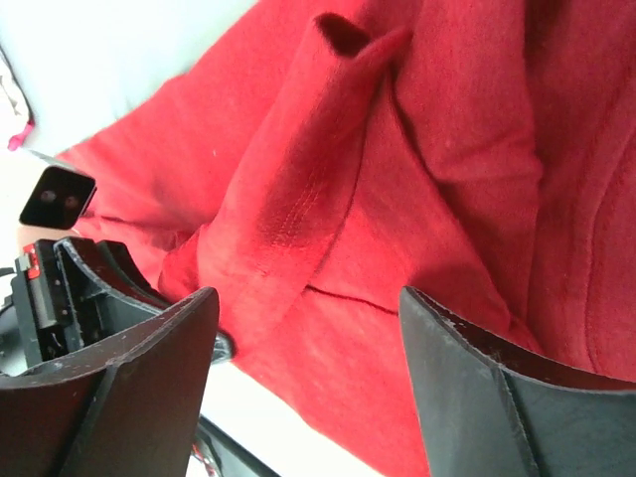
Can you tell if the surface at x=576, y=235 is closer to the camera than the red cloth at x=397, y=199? Yes
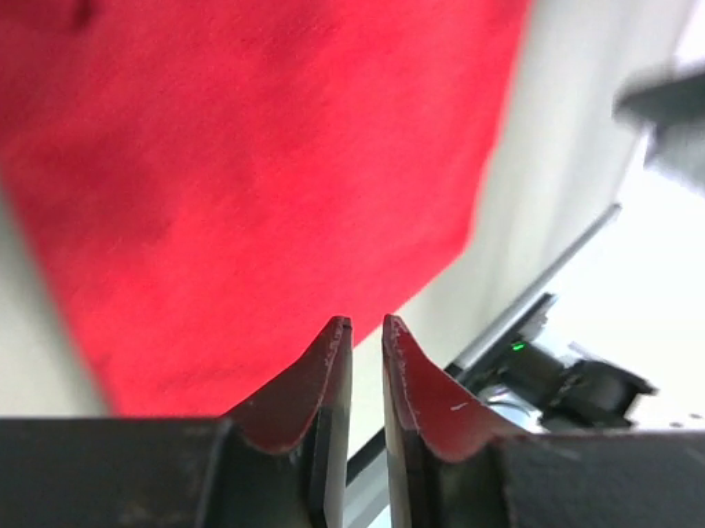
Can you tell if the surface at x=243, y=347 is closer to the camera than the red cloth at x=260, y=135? No
